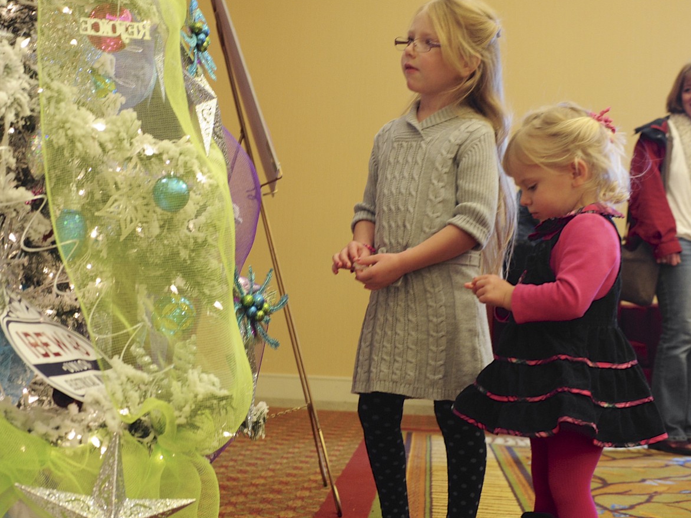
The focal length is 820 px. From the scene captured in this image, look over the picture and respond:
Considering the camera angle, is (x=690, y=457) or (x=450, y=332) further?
(x=690, y=457)

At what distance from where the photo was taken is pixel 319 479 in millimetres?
2501

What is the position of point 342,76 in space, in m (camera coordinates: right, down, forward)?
(-0.02, -1.08, 4.88)

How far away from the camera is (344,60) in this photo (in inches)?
192

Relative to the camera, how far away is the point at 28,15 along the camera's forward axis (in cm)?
129

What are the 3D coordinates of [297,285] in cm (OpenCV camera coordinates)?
(-28, 16, 483)

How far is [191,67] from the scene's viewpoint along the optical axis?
149 cm

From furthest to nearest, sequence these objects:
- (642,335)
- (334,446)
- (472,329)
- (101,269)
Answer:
(642,335) → (334,446) → (472,329) → (101,269)

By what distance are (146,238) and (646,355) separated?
11.0 feet

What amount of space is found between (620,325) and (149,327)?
3.34 m

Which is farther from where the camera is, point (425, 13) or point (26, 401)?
point (425, 13)

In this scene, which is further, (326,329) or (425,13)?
(326,329)

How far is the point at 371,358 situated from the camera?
5.33 ft

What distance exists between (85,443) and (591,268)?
0.80 m

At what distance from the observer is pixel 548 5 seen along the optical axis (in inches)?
192

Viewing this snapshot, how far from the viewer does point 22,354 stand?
1049 mm

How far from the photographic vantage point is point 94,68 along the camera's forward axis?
1.18 meters

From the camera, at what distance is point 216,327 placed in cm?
118

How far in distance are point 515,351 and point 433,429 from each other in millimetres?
2633

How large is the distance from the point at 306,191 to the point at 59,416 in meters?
3.77

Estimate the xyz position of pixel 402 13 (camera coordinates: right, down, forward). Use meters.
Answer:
(0.33, -1.44, 4.87)

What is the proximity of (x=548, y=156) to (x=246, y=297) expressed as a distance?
0.61 m

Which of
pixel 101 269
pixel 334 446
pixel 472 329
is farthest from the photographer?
pixel 334 446
